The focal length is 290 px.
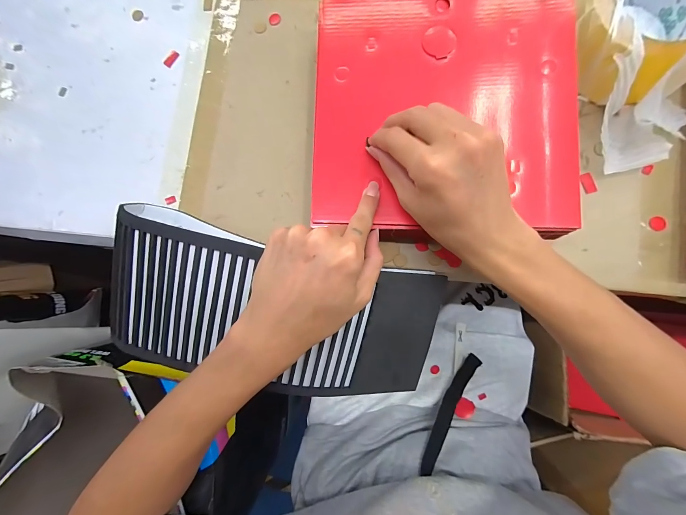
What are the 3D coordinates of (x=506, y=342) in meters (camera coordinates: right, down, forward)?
(0.247, 0.128, 0.443)

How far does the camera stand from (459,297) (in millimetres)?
488

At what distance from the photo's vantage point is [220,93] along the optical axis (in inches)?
12.86

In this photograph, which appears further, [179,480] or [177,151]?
[177,151]

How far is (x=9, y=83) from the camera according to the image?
0.36 meters

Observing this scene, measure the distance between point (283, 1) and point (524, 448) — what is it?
0.63 metres

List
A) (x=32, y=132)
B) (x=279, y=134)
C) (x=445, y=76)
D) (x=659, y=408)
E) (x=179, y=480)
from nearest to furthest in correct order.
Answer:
(x=659, y=408) < (x=179, y=480) < (x=445, y=76) < (x=279, y=134) < (x=32, y=132)

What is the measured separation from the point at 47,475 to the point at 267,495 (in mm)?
455

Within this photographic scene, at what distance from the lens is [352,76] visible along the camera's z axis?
0.879 feet

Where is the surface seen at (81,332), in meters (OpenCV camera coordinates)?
(-0.437, 0.125, 0.489)

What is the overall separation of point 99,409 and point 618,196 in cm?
70.9

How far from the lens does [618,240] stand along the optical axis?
27.4 centimetres

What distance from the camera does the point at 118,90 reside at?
341 millimetres

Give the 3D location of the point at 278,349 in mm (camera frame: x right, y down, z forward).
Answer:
(-44, 62, 199)

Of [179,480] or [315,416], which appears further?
[315,416]

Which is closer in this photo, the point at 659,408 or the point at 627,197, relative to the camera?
the point at 659,408

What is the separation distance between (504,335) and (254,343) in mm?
396

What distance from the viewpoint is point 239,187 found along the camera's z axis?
0.32 m

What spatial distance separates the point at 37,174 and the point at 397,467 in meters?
0.55

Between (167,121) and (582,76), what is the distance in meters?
0.42

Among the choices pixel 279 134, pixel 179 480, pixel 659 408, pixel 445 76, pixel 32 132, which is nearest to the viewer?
pixel 659 408

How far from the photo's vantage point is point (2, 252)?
0.66m

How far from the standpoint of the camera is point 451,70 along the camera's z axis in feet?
0.86
